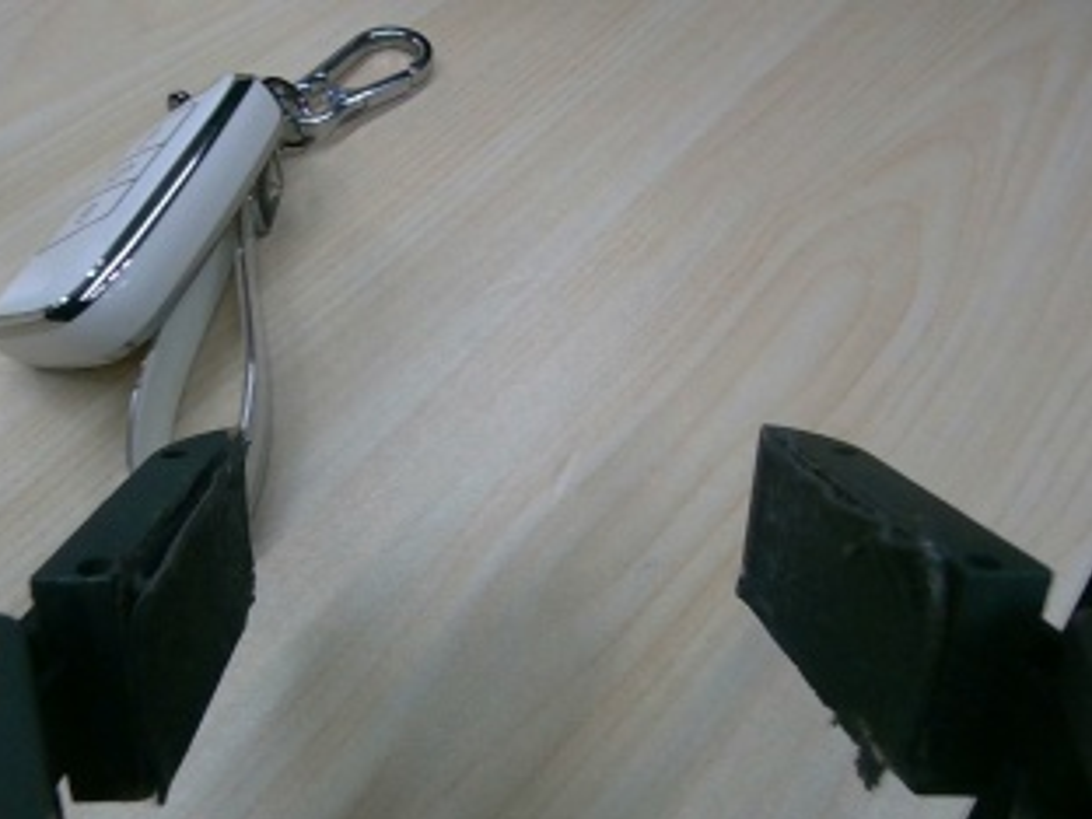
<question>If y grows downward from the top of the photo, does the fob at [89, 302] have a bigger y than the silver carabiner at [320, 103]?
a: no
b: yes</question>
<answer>b: yes</answer>
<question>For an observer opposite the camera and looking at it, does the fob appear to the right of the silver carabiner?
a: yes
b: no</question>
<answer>a: yes</answer>
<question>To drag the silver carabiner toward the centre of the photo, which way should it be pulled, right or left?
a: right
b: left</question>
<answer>a: right</answer>
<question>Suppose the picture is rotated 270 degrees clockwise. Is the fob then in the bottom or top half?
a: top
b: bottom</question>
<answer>b: bottom</answer>
